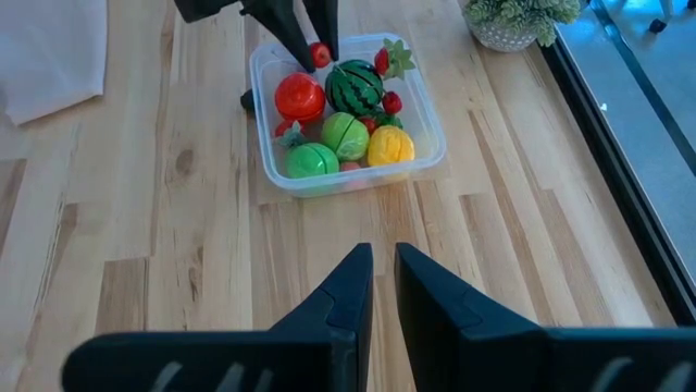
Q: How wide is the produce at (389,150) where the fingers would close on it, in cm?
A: about 4.7cm
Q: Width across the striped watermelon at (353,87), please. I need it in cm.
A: about 6.4cm
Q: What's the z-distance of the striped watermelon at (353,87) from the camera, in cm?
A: about 37.9cm
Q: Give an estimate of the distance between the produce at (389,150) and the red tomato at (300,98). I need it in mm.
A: about 123mm
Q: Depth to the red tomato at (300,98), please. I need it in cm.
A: about 40.5cm
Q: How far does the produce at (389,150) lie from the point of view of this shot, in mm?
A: about 371mm
